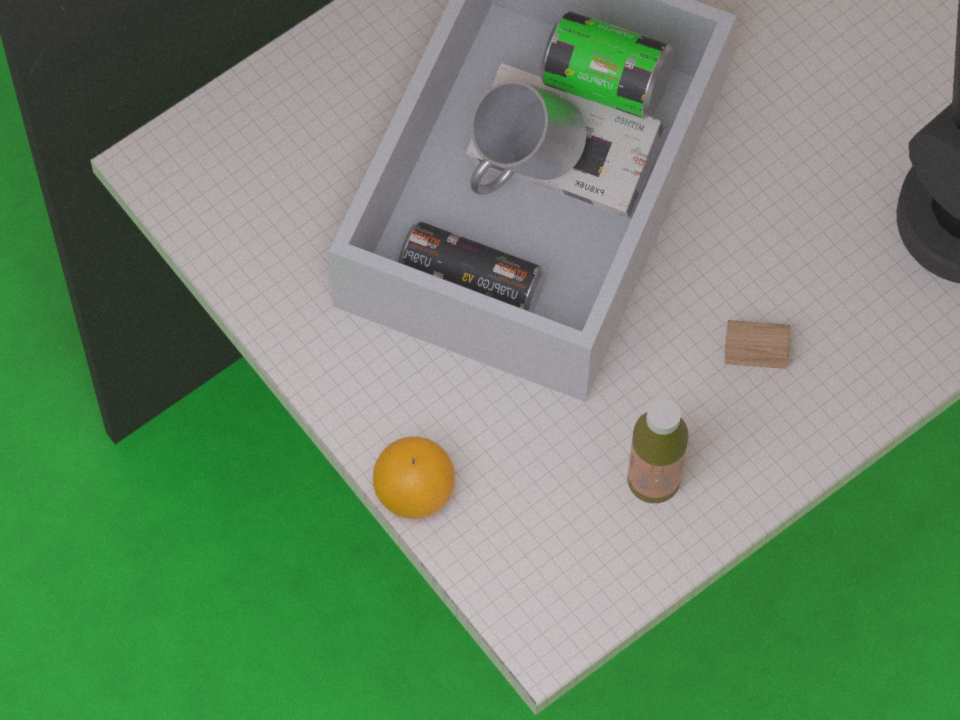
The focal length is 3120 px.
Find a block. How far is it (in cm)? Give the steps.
Pixel: (757, 344)
Edges: (725, 341), (788, 346)
Span in pixels = √((788 - 725)² + (346 - 341)²) = 63 px
Real span ≈ 5.9 cm
Distance = focal length × real span / span in pixels = 3120 × 5.9 / 63 = 292.2 cm
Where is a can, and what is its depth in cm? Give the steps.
Pixel: (473, 265)
Edges: (405, 240), (541, 291)
Span in pixels = √((541 - 405)² + (291 - 240)²) = 145 px
Real span ≈ 13.8 cm
Distance = focal length × real span / span in pixels = 3120 × 13.8 / 145 = 296.9 cm
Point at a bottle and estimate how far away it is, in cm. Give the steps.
Pixel: (657, 452)
Edges: (631, 446), (685, 454)
Span in pixels = √((685 - 631)² + (454 - 446)²) = 55 px
Real span ≈ 5.0 cm
Distance = focal length × real span / span in pixels = 3120 × 5.0 / 55 = 283.6 cm
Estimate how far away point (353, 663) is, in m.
3.788
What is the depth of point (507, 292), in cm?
293.6
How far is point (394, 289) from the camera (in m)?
2.890
